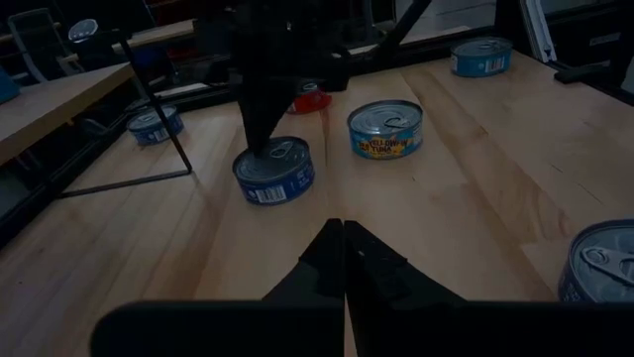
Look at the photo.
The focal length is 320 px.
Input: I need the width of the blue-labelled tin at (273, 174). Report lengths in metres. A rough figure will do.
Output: 0.07 metres.
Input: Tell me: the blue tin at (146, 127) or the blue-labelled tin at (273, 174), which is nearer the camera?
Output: The blue-labelled tin.
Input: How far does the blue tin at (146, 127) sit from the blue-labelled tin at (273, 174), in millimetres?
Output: 303 millimetres.
